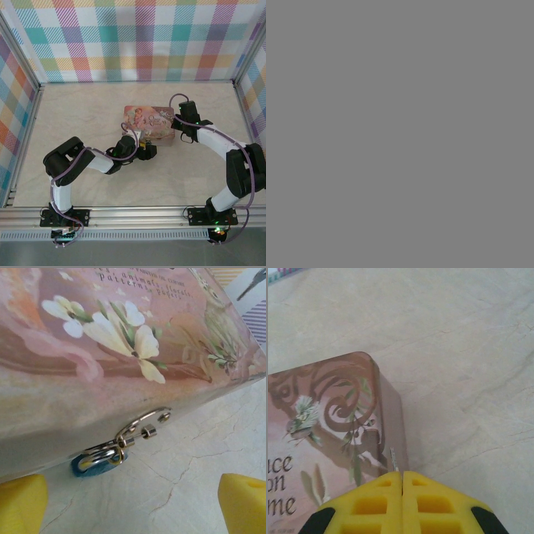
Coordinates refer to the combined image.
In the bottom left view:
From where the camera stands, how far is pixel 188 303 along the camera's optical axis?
12.1cm

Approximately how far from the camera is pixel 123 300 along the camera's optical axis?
8.8 cm

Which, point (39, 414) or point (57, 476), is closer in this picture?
point (39, 414)

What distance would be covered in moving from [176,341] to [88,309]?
41mm

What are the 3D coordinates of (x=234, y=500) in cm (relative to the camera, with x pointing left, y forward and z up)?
(-3.7, 8.1, -3.7)

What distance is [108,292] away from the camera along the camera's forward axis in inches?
3.33

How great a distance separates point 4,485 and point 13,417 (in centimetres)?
4.7

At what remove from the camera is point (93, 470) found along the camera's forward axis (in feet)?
0.409

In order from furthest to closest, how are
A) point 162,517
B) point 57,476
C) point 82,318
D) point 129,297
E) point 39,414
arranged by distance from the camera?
1. point 162,517
2. point 57,476
3. point 129,297
4. point 82,318
5. point 39,414

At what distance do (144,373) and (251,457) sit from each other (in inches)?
9.06

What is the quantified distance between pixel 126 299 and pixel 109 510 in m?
0.111

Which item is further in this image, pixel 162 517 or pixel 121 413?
pixel 162 517

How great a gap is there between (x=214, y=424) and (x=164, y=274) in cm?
16.2

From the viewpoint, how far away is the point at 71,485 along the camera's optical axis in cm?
12.0

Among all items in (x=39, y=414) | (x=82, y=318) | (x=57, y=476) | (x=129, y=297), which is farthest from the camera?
(x=57, y=476)

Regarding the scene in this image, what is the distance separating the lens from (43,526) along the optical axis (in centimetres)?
10.4

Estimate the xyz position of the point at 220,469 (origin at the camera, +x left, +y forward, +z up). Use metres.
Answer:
(-0.082, 0.206, -0.064)

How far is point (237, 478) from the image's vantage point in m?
0.082

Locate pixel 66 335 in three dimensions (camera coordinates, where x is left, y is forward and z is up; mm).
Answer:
(19, 63, 19)

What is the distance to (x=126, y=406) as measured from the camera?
0.209 ft

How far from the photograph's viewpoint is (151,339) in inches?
3.41

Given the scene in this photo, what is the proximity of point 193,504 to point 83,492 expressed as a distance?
9.0cm

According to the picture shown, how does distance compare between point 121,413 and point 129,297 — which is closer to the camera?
point 121,413
